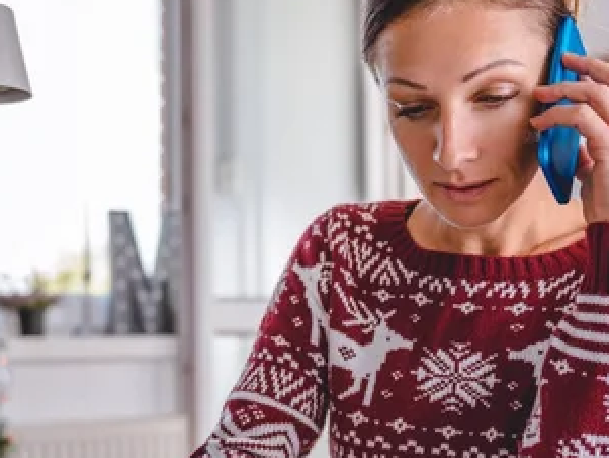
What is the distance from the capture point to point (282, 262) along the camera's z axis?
3.45 m

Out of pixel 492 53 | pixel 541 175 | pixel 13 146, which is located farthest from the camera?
pixel 13 146

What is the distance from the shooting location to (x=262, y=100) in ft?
11.3

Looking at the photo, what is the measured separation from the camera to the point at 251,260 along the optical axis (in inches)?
133

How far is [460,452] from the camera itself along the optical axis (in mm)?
1049

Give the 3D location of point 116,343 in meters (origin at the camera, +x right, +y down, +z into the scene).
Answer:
(-0.55, 0.33, 3.06)

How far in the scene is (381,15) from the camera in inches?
41.6

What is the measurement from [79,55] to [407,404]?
2352mm

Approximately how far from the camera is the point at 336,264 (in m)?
1.20

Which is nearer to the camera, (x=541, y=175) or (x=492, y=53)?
(x=492, y=53)

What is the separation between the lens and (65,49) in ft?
10.4

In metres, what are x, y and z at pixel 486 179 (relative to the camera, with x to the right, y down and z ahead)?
(0.17, -0.05, 1.02)

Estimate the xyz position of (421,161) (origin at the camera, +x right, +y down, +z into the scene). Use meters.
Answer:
(0.11, -0.06, 1.03)

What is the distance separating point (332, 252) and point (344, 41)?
253cm

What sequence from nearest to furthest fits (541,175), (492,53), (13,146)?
1. (492,53)
2. (541,175)
3. (13,146)

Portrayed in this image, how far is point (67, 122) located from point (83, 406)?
84 centimetres

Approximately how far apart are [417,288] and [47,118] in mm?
2161

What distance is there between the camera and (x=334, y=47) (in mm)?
3626

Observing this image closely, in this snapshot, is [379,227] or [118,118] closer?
[379,227]

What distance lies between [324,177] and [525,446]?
2.67m

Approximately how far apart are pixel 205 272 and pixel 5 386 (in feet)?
3.15

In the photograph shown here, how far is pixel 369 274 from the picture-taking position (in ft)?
3.86

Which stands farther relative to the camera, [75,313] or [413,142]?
[75,313]
